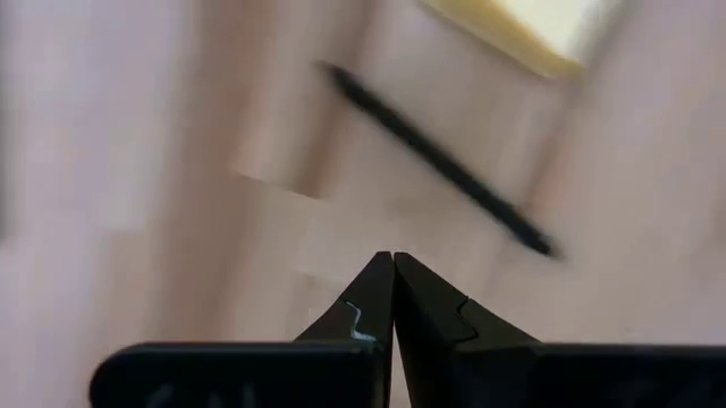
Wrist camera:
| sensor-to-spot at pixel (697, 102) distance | 0.171 metres |
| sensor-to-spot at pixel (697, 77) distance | 0.169 metres |
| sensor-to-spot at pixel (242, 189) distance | 0.182 metres |
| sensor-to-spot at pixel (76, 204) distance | 0.185 metres |
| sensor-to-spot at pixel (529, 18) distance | 0.154 metres |
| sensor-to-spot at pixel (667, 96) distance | 0.171 metres |
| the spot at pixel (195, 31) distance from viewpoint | 0.168 metres |
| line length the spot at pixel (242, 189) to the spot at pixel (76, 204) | 0.086 metres |
